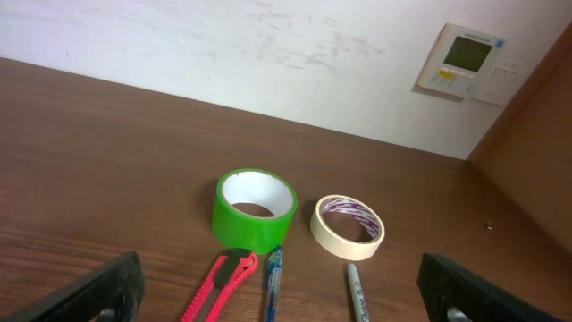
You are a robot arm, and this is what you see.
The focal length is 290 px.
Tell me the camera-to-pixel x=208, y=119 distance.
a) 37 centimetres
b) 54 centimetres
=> b
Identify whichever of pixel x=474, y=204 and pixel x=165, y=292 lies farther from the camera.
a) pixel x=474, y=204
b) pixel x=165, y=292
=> a
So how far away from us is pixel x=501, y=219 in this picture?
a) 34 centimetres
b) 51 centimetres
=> b
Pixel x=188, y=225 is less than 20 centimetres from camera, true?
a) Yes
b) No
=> b
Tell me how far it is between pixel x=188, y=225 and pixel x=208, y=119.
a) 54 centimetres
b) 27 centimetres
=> b
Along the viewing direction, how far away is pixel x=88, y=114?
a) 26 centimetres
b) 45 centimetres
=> b
